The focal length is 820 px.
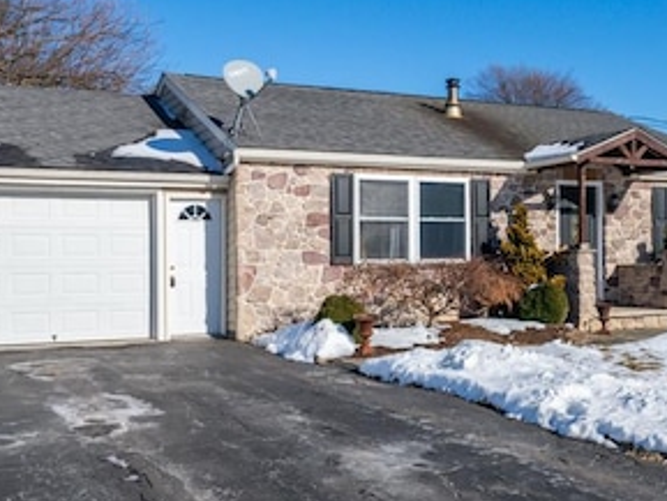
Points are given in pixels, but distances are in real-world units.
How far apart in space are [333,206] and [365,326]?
8.31 feet

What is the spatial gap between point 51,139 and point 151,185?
179cm

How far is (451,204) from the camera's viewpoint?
13554mm

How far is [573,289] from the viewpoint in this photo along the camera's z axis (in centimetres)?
1319

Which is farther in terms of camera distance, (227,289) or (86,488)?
(227,289)

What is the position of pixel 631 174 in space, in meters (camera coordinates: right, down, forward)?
(5.44, -1.39, 14.67)

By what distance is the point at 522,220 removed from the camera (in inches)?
543

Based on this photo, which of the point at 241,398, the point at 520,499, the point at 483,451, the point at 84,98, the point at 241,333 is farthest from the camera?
the point at 84,98

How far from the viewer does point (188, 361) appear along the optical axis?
34.5ft

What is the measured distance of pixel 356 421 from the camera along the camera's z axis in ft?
24.0

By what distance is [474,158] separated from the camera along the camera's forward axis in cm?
1361

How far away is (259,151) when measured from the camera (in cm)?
1225

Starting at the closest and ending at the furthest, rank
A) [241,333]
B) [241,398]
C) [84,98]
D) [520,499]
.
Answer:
1. [520,499]
2. [241,398]
3. [241,333]
4. [84,98]

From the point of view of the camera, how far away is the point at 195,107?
552 inches

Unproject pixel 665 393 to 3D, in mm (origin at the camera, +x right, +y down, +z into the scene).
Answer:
(3043, 1306, 7377)

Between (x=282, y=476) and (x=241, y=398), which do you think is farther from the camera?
(x=241, y=398)

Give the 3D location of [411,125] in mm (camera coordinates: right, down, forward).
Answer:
(1440, -2269, 14848)

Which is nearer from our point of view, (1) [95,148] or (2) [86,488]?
(2) [86,488]

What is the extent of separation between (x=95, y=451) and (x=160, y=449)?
1.53ft

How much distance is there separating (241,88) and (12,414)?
6.66 metres

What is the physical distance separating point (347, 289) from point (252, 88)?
3.44m

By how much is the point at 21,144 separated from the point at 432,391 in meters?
7.23

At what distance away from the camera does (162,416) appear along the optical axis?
750 cm
